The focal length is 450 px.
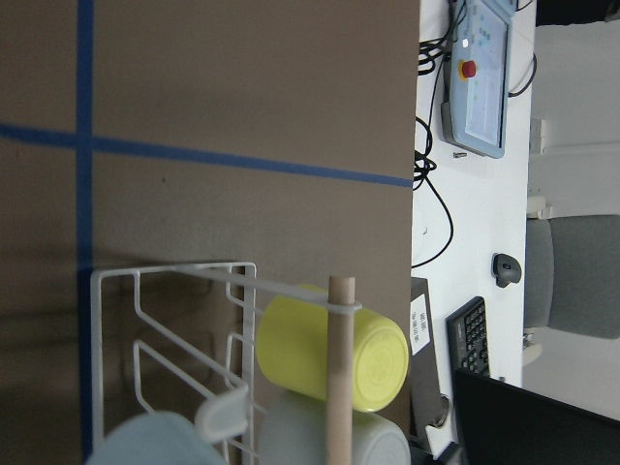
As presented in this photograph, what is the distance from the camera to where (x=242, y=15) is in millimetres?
418

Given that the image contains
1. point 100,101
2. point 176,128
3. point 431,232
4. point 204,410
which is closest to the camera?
point 204,410

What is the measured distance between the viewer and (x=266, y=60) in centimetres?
43.4

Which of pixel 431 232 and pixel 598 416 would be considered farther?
pixel 431 232

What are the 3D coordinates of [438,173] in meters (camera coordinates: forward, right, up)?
(0.825, 0.234, 0.105)

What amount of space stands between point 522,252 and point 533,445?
531mm

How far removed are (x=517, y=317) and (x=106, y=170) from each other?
36.59 inches

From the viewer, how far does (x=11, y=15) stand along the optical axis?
0.289 metres

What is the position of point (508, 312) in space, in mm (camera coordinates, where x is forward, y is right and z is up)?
(956, 420, -174)

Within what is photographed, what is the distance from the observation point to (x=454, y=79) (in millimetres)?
818

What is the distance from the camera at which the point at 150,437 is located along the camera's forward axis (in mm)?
210

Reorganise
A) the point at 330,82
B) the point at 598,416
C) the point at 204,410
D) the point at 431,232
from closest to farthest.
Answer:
1. the point at 204,410
2. the point at 330,82
3. the point at 598,416
4. the point at 431,232

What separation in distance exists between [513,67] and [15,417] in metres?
1.163

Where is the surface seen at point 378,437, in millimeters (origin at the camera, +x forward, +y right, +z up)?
(243, 36, -112)

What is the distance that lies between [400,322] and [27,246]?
39.9 centimetres

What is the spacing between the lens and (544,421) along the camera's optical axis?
0.571 metres

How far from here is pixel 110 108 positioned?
32.8 cm

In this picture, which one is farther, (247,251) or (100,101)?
(247,251)

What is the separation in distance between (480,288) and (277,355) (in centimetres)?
71.6

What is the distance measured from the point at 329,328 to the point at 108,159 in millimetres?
208

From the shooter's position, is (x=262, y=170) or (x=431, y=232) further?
(x=431, y=232)

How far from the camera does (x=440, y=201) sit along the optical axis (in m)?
0.807

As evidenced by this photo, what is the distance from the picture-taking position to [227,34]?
1.325 feet
